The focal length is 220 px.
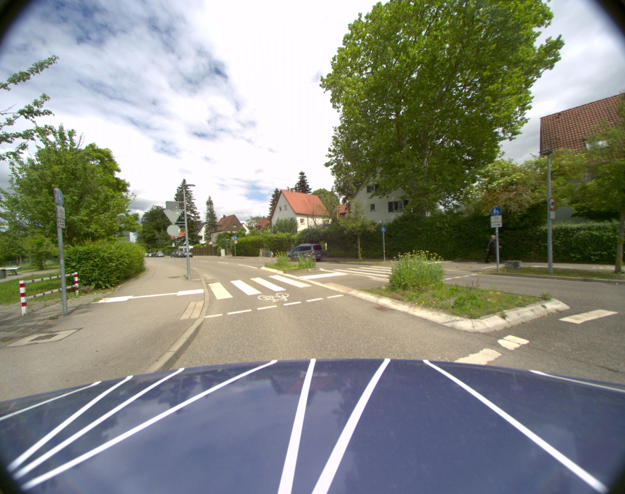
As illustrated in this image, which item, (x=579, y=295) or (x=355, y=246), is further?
(x=355, y=246)

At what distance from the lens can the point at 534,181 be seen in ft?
39.0

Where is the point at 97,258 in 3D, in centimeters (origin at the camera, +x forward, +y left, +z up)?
(904, 890, -36)

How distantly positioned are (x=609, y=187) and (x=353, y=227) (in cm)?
1192

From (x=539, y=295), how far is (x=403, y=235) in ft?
37.6

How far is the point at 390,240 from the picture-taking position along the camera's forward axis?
18.9 meters

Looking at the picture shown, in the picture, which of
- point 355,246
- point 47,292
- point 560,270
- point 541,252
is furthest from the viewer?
point 355,246

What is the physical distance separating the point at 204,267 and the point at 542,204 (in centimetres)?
2442

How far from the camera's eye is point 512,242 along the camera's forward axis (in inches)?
530

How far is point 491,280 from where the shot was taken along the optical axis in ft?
31.4

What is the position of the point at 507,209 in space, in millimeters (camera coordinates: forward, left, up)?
(13115, -11596, 2369)

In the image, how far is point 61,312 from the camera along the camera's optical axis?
21.3 feet

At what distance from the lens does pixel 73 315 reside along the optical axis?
6185mm

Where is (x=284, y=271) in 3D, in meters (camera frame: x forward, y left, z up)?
(12.77, 1.68, -1.25)

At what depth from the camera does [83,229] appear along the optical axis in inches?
391

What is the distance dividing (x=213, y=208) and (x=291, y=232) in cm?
5240

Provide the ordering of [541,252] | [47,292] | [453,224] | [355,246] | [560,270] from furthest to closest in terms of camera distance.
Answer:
1. [355,246]
2. [453,224]
3. [541,252]
4. [560,270]
5. [47,292]

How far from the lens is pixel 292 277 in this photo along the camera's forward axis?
38.7 feet

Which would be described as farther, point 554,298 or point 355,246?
point 355,246

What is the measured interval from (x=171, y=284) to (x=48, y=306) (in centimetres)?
406

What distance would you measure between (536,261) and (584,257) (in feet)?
6.03

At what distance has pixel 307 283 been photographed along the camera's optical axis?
31.8ft

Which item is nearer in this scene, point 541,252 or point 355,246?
point 541,252
